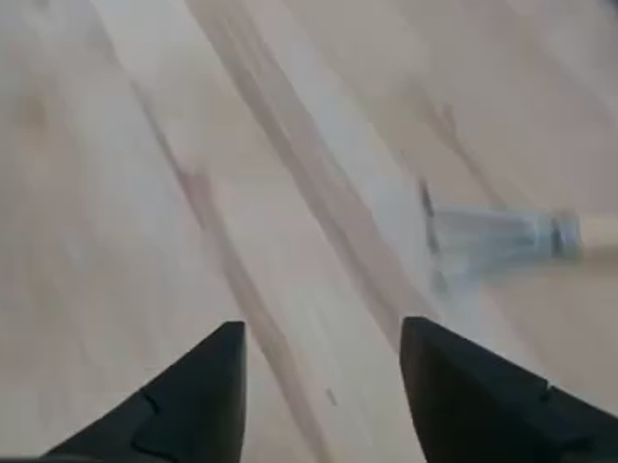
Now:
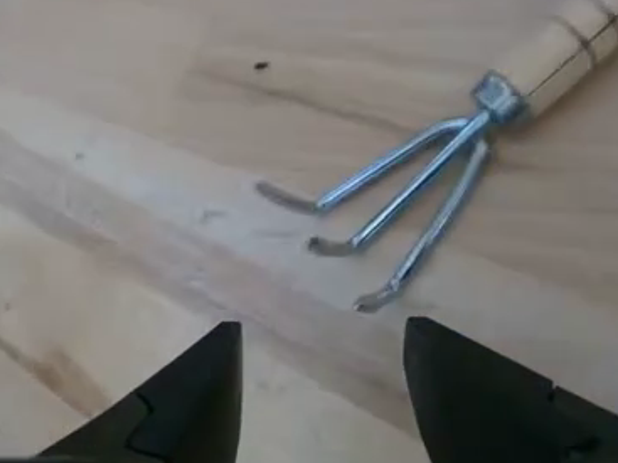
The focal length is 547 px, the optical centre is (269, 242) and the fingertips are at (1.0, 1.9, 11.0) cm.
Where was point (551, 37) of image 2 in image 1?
[614, 226]
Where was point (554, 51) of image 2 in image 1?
[610, 234]
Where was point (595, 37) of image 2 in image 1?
out of view
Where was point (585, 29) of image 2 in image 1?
out of view
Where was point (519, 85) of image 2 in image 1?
[583, 235]
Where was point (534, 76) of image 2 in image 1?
[592, 238]
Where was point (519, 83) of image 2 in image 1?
[584, 234]
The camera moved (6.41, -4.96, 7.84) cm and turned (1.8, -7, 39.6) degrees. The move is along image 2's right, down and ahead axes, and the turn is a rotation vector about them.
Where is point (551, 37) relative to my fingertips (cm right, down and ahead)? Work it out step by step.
Match in image 1: (614, 226)
Lens distortion: small
Corrected for the turn = (614, 226) rotated by (-1.8, 7, -39.6) degrees = (614, -15)
Shift in x = 614 - 551 = 63 px
Pixels from centre = 614 - 269 = 345 px
Depth = (focal length × move right - pixels from centre × move ahead) / shift = (547 × 6.41 - 345 × 7.84) / 63 = (3506.27 - 2704.8) / 63 = 801.47 / 63 = 12.7 cm
Right of the camera = (x - centre x) × depth / focal length = (551 - 269) × 12.7 / 547 = 6.5 cm
Down from the camera = (y - centre y) × depth / focal length = (37 - 242) × 12.7 / 547 = -4.8 cm
Offset = (right, down, depth) - fingertips = (6.5, -4.8, 12.7) - (1.0, 1.9, 11.0) = (5.5, -6.7, 1.7) cm
Between the fingers? no
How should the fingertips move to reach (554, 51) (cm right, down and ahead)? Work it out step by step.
Match in image 1: (610, 234)
Lens distortion: small
Corrected for the turn = (610, 234) rotated by (-1.8, 7, -39.6) degrees = (616, -5)
Shift in x = 616 - 554 = 62 px
Pixels from centre = 616 - 269 = 347 px
Depth = (focal length × move right - pixels from centre × move ahead) / shift = (547 × 6.41 - 347 × 7.84) / 62 = (3506.27 - 2720.48) / 62 = 785.79 / 62 = 12.7 cm
Right of the camera = (x - centre x) × depth / focal length = (554 - 269) × 12.7 / 547 = 6.6 cm
Down from the camera = (y - centre y) × depth / focal length = (51 - 242) × 12.7 / 547 = -4.4 cm
Offset = (right, down, depth) - fingertips = (6.6, -4.4, 12.7) - (1.0, 1.9, 11.0) = (5.6, -6.3, 1.7) cm
Between the fingers? no
